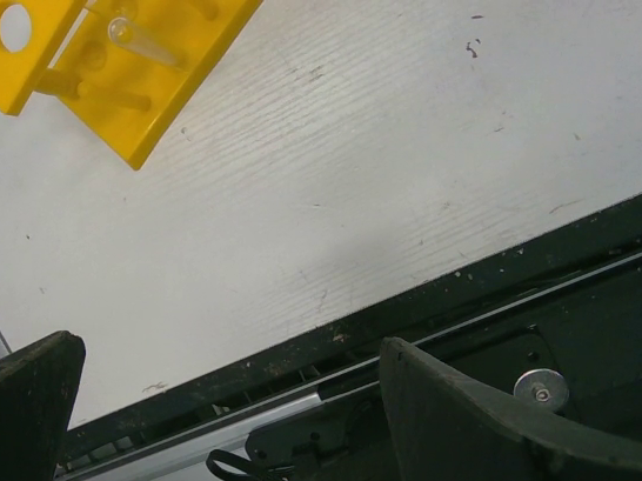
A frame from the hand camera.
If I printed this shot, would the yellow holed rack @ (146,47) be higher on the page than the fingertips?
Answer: yes
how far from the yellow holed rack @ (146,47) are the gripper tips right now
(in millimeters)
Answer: ~166 millimeters
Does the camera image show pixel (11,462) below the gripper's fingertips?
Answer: yes
